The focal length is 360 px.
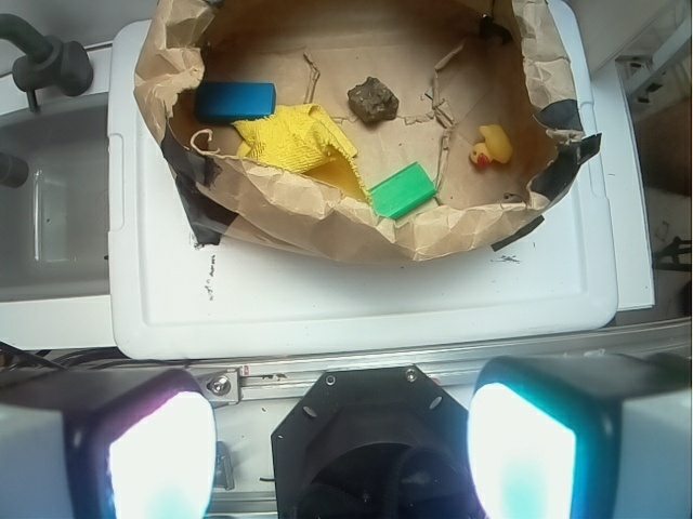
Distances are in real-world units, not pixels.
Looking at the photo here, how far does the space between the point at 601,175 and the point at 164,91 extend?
0.32 m

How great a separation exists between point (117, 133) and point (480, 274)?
321mm

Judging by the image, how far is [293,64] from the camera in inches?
11.53

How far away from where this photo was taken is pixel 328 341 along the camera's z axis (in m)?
0.28

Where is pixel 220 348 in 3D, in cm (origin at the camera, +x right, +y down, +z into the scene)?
(-8.6, 6.6, 28.0)

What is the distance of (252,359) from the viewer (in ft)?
0.93

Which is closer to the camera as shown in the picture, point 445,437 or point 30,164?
point 445,437

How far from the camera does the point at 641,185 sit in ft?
0.91

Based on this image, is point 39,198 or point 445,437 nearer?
point 445,437

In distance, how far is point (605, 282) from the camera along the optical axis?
272 millimetres

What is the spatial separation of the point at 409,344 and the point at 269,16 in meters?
0.29

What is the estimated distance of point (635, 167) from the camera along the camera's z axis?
0.914 feet

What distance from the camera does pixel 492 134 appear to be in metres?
0.27

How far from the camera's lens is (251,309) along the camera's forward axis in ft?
0.93

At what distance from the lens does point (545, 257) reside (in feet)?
0.91

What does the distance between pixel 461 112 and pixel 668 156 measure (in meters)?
0.19

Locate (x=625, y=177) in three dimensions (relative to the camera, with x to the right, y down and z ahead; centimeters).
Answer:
(24.7, -7.3, 27.8)

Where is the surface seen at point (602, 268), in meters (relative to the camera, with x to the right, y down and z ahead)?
(0.219, 0.003, 0.272)

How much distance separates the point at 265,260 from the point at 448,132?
18.1 centimetres

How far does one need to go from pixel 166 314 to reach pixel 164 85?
0.18m
